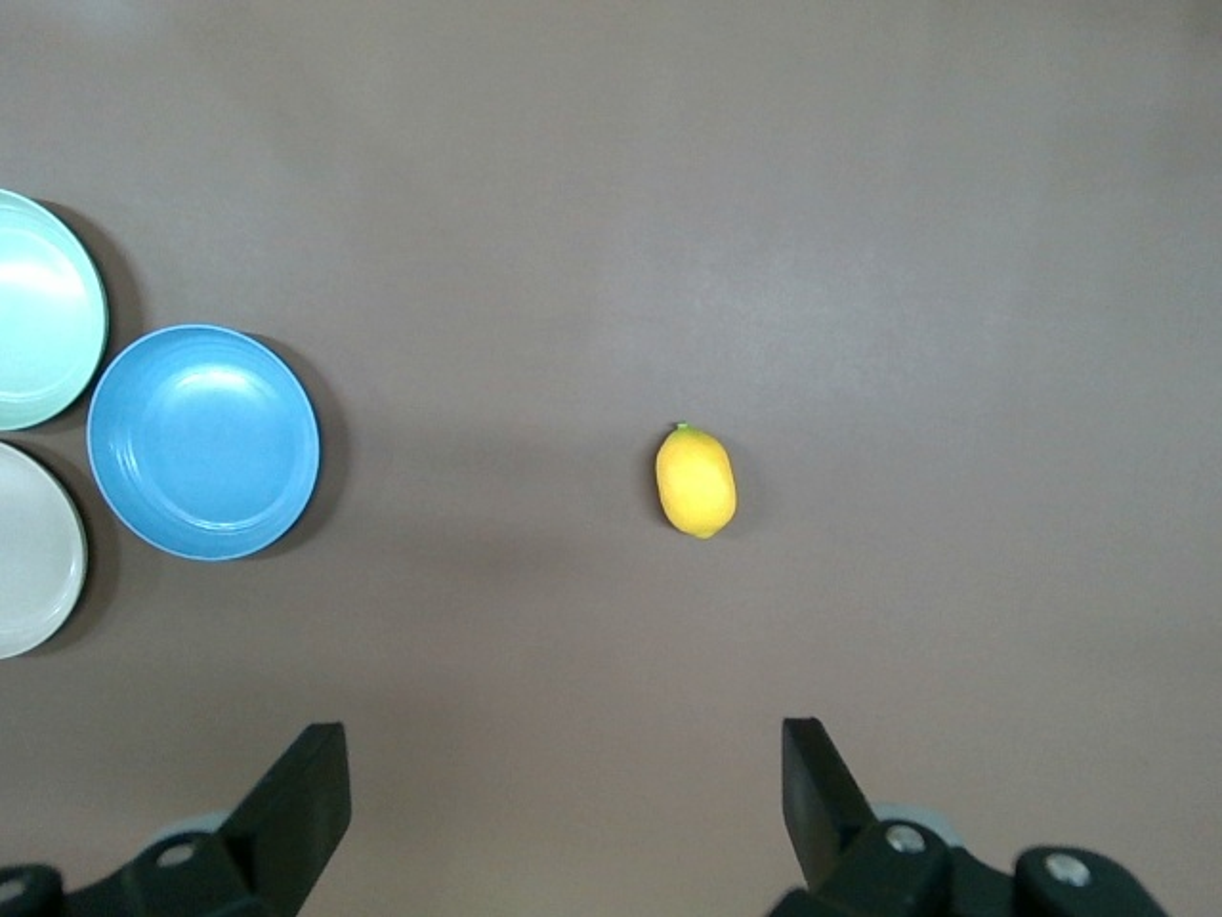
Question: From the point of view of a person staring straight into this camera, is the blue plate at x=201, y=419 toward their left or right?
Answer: right

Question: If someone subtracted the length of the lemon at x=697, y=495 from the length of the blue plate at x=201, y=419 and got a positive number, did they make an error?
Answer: no

